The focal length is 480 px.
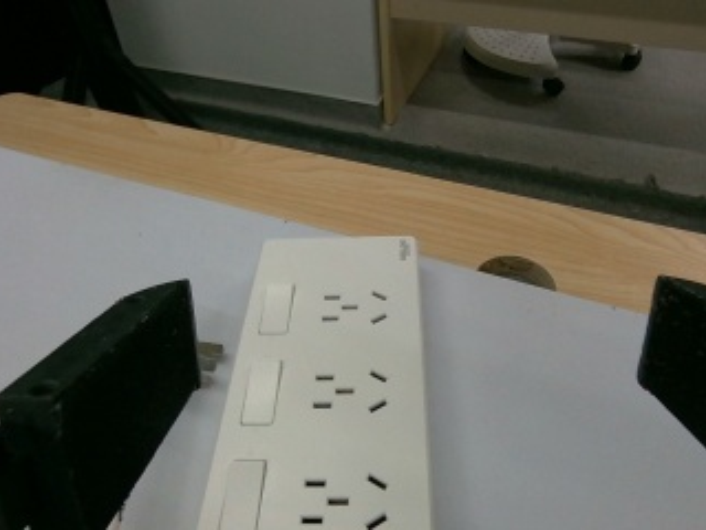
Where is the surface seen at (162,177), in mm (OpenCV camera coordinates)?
(-154, -71, 396)

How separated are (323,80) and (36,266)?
1.350 metres

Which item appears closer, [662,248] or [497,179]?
[662,248]

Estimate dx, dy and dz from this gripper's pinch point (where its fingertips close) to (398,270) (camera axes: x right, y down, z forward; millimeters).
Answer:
(9, -4, 135)

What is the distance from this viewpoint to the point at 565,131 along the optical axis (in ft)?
4.725

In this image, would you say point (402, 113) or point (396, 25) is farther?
point (402, 113)

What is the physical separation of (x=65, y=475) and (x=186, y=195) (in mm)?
305

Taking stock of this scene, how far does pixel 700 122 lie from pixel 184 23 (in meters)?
1.656

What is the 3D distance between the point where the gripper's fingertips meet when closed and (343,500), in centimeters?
10.4

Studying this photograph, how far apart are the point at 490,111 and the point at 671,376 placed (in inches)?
63.01

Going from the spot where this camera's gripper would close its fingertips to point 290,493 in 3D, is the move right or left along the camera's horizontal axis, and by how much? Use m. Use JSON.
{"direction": "left", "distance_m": 0.038}

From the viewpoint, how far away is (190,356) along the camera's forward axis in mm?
90

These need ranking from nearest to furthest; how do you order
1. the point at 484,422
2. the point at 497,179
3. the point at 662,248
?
the point at 484,422 → the point at 662,248 → the point at 497,179

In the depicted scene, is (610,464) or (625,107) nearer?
(610,464)

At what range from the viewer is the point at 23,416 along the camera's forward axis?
0.058 m

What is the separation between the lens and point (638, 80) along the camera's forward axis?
1.608m

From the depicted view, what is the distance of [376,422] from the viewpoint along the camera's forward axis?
0.636 ft

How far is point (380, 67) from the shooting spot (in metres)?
1.416

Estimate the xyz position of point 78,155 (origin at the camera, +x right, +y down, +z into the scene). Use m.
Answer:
(-0.238, -0.095, 0.427)

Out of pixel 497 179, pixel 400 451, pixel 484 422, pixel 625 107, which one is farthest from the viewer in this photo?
pixel 625 107

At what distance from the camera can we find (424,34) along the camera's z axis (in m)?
1.603

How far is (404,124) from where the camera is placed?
5.022 feet

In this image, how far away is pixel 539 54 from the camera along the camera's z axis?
5.050ft

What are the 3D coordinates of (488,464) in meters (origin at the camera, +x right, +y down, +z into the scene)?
(0.058, 0.086, 0.202)

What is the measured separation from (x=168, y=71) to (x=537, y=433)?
186.2 centimetres

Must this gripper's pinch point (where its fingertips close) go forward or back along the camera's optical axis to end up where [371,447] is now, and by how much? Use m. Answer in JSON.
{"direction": "forward", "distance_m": 0.076}

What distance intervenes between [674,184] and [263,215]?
4.349ft
